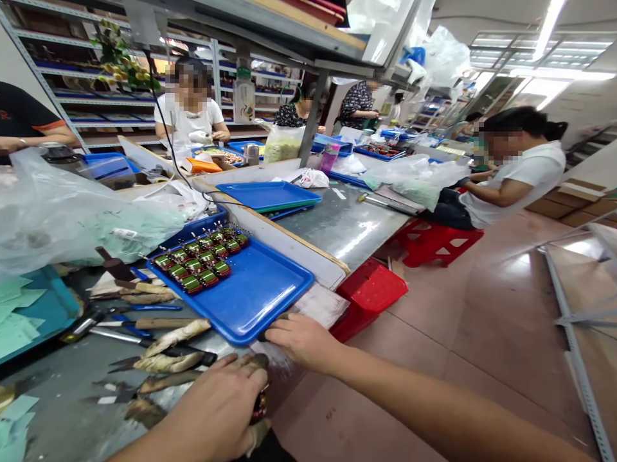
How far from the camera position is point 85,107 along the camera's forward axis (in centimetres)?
144.8

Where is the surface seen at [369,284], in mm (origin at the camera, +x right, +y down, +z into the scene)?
(247, 297, 888)

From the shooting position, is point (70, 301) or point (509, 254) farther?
point (509, 254)

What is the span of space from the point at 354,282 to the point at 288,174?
2.272 feet

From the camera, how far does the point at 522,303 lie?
5.886 feet

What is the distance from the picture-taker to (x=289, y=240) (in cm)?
48.6

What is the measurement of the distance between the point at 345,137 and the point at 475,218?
3.556 ft

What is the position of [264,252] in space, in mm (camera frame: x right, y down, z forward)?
(-126, 79, 560)

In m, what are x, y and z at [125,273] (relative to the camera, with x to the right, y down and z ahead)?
(-0.394, 0.123, 0.397)

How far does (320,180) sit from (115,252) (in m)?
0.81

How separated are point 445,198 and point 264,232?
1597 millimetres

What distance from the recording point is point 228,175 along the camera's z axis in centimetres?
69.6

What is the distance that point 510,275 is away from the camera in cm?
211.6

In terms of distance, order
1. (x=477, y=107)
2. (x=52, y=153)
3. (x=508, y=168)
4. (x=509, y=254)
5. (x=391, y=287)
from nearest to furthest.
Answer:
1. (x=52, y=153)
2. (x=391, y=287)
3. (x=508, y=168)
4. (x=509, y=254)
5. (x=477, y=107)

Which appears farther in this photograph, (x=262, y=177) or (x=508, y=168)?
(x=508, y=168)

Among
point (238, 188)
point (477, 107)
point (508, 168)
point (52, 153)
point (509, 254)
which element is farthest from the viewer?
point (477, 107)

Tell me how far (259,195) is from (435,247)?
1542 millimetres

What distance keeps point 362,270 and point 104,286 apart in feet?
2.91

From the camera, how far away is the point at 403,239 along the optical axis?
186.9 cm

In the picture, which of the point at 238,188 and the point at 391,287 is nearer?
the point at 238,188

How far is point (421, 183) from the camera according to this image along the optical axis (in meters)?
1.03

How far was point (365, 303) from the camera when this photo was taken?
32.02 inches

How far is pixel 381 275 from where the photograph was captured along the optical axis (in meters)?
0.94
